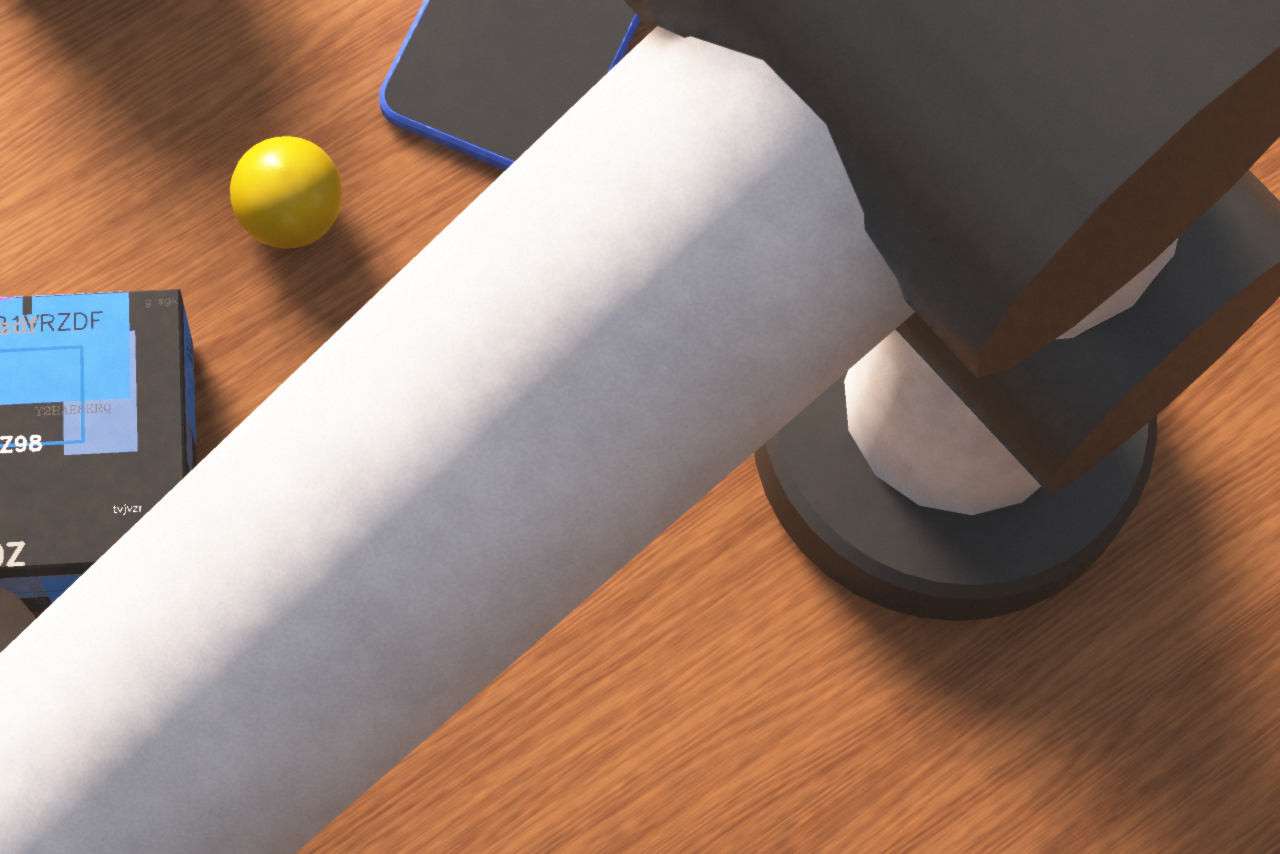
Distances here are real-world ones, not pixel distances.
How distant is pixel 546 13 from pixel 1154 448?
0.28m

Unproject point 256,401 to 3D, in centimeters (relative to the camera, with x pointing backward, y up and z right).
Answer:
(-99.9, 0.9, -13.6)

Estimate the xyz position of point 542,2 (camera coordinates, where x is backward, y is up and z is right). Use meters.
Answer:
(-1.050, 0.158, -0.036)

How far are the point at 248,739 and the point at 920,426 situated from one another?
350 millimetres

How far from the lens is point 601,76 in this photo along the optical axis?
104.1cm

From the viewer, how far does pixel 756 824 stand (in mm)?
959

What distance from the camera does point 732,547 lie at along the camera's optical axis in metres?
0.99

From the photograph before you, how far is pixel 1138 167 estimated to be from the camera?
51.7 centimetres

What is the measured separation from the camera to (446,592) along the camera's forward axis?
596 millimetres

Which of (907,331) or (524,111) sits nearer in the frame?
(907,331)

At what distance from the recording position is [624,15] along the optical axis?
1050mm

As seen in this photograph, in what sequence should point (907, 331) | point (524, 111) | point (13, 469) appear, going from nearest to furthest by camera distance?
point (907, 331)
point (13, 469)
point (524, 111)

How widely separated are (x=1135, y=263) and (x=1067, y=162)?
0.291 ft

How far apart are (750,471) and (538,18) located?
7.48 inches

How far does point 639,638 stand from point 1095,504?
0.538ft

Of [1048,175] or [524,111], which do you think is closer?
[1048,175]

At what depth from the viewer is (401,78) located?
103.5cm

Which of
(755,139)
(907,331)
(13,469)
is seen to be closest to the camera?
(755,139)

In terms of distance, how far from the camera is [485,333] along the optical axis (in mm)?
581

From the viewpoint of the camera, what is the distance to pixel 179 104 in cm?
103.5

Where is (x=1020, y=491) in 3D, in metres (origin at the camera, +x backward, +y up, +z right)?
(-0.953, -0.022, 0.129)

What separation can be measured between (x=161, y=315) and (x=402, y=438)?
380 mm

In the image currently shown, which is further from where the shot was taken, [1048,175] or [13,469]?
[13,469]
